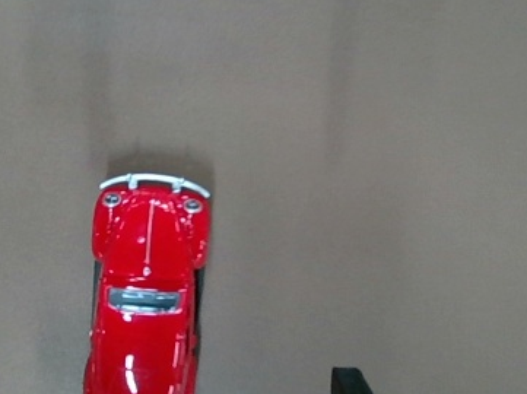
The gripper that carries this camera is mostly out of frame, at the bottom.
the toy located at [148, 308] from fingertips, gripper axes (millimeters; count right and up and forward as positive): -10, +6, +45
